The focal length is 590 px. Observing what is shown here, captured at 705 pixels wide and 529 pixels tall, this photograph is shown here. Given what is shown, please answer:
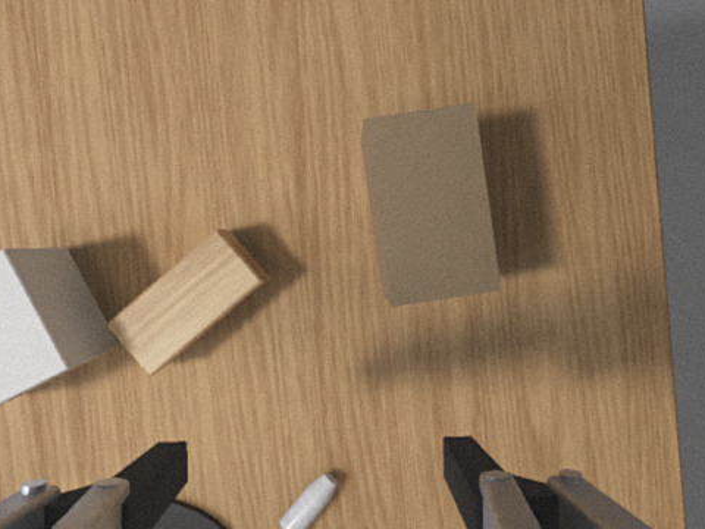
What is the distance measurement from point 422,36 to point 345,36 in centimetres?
3.0

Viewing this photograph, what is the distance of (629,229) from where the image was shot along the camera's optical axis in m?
0.233

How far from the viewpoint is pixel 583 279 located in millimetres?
234

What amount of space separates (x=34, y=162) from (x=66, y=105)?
2.5 cm

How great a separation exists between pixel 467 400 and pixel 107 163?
16.8 centimetres

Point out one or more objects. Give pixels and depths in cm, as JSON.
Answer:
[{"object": "block", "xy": [187, 300], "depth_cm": 21.1}, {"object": "plug", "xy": [310, 503], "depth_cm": 22.6}]

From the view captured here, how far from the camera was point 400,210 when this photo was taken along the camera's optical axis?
19.0cm

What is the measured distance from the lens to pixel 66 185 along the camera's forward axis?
0.230 metres

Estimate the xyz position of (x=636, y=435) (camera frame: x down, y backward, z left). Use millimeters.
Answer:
(69, -237, -114)

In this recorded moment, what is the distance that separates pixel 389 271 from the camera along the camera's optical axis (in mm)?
191

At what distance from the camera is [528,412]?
0.236 m

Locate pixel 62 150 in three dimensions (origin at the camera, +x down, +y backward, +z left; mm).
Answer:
(-44, -230, 112)

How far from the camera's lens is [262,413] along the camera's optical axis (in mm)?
235

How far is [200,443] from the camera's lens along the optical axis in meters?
0.235

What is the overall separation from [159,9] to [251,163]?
68 millimetres
